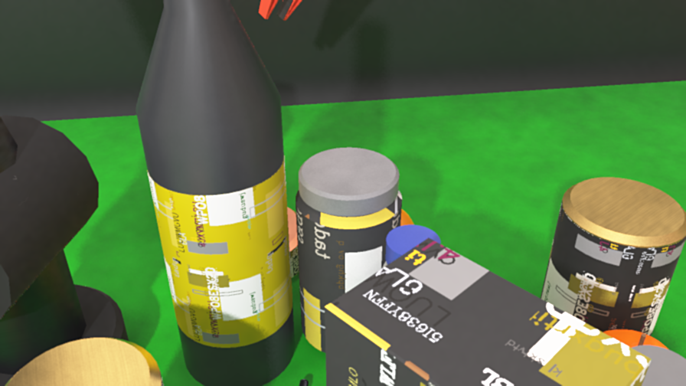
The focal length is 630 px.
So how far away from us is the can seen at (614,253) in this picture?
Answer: 0.369 m
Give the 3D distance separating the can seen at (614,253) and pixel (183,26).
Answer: 0.269 m
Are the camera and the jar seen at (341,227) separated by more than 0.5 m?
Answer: no
